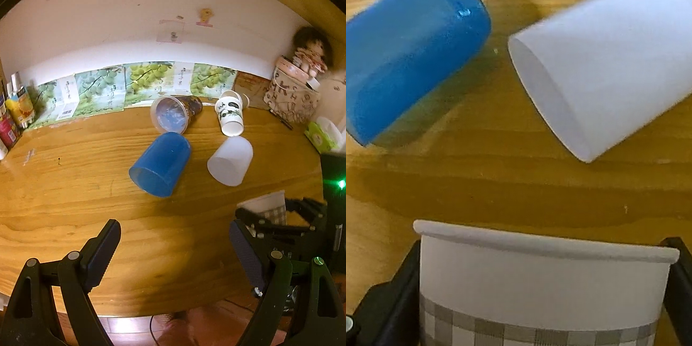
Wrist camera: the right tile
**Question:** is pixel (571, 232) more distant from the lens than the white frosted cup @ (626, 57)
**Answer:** yes

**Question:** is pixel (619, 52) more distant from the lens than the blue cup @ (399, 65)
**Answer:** no

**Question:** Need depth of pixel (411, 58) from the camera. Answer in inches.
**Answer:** 7.5 inches

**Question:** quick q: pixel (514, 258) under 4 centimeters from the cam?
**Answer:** no

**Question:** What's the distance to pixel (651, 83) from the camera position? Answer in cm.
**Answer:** 14.6 centimeters

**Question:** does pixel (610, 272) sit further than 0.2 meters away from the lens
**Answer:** no

